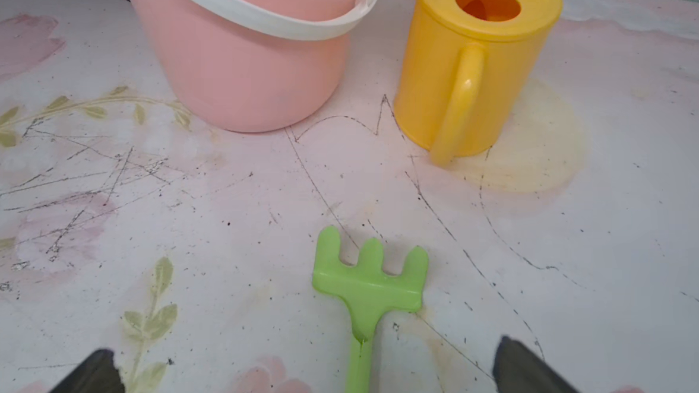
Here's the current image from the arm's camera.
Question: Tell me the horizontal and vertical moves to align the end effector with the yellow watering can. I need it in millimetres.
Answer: Right by 129 millimetres, then up by 41 millimetres

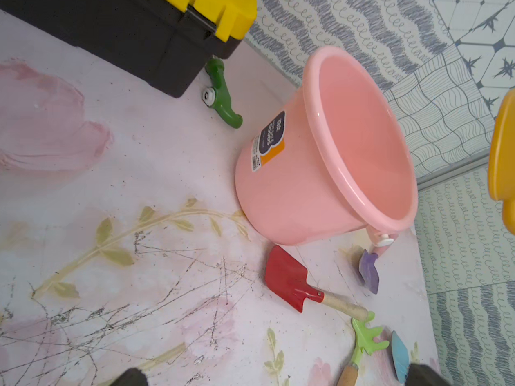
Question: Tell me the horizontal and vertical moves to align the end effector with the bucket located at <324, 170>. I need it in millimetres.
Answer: Right by 45 millimetres, then up by 14 millimetres

